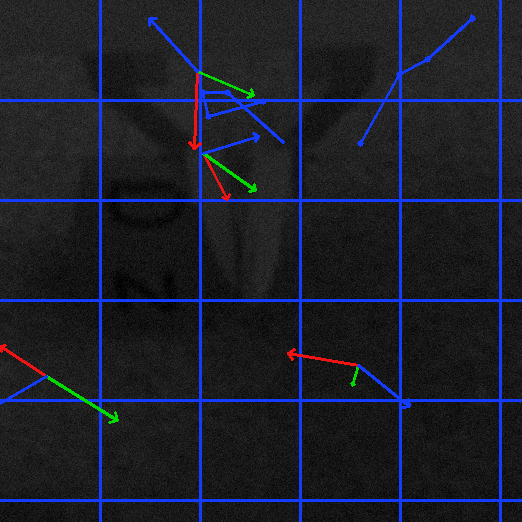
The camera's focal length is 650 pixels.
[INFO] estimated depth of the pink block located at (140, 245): 174 millimeters.
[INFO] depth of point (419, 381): 186 millimeters.
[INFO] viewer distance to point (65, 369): 180 millimeters.
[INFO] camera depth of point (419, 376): 187 millimeters.
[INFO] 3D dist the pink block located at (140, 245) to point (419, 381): 87 millimeters.
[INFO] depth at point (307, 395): 181 millimeters.
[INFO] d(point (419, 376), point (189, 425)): 66 millimeters.
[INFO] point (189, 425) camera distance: 173 millimeters.
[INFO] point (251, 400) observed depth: 179 millimeters.
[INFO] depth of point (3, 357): 181 millimeters.
